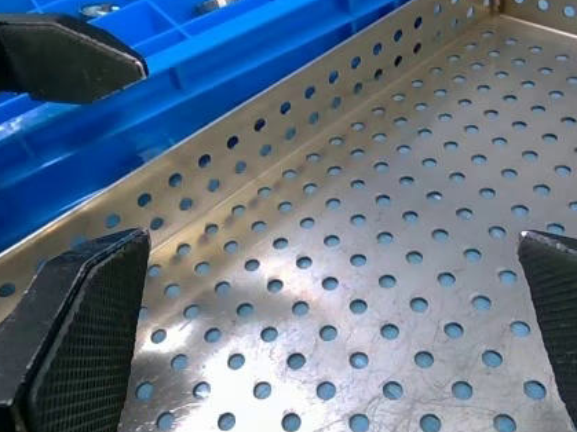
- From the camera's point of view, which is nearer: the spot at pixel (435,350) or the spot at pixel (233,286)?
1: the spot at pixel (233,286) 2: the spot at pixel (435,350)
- 2
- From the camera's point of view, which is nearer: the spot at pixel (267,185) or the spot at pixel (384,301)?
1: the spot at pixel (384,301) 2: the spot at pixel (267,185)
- 1
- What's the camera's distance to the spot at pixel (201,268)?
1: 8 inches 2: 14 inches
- 1
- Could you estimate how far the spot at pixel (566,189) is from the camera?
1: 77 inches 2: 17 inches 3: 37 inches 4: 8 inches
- 4
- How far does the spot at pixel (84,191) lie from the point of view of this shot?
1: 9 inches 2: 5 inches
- 1
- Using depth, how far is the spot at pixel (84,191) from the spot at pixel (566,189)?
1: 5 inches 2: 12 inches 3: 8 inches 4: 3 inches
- 3
